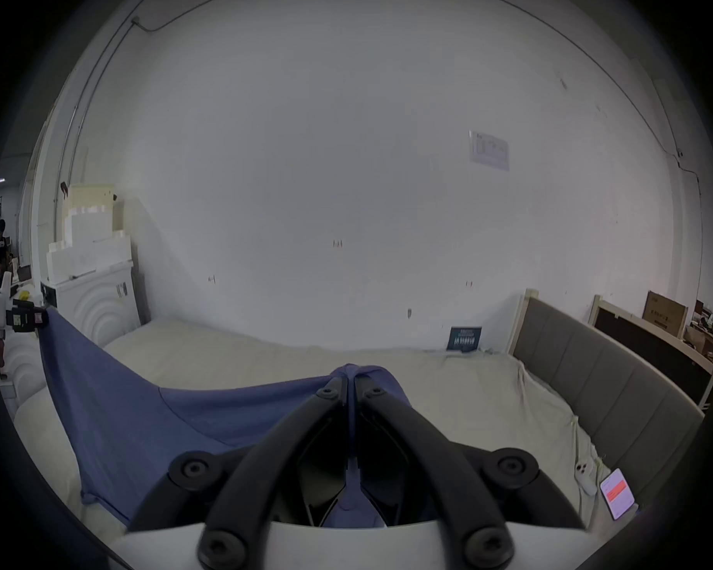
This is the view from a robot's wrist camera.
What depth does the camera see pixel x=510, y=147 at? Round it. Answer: Approximately 0.76 meters.
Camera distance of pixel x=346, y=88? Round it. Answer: Approximately 0.73 meters.
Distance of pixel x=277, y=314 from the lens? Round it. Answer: Approximately 0.99 meters.
